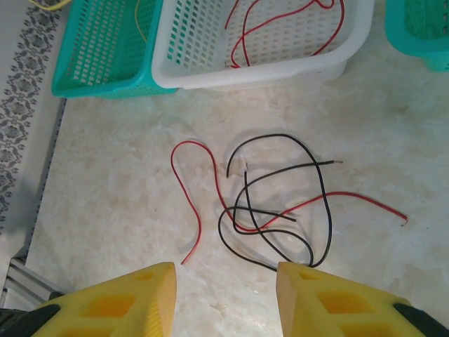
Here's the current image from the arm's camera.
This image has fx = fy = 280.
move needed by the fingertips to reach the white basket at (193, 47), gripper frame 4.5 cm left, 6.1 cm up, 38.0 cm forward.
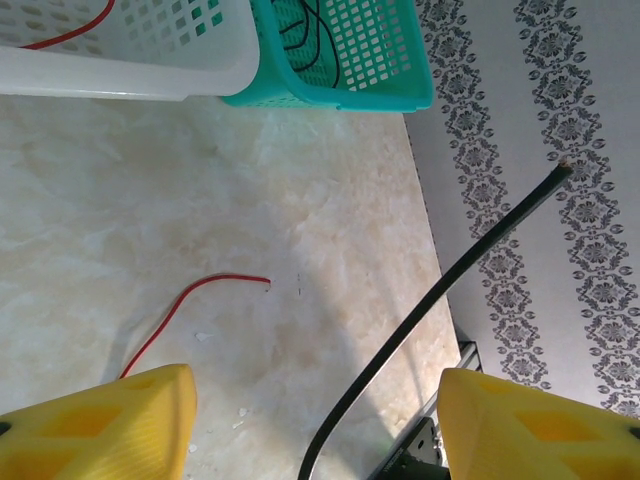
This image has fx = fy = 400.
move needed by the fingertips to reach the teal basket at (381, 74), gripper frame 7.6 cm right, 4.8 cm up, 43.1 cm forward.
